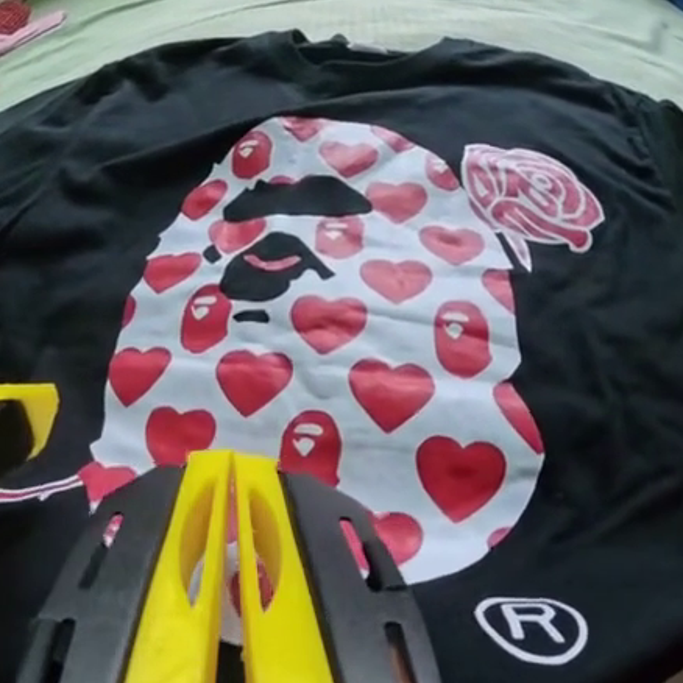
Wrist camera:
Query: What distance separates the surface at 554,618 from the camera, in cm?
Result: 14.4 centimetres
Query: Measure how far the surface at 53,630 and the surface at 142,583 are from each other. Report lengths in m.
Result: 0.019 metres
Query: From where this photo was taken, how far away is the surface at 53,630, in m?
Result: 0.050 metres
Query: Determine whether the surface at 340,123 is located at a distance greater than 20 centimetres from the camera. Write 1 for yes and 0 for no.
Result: 1
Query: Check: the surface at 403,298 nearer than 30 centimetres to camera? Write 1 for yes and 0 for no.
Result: 1
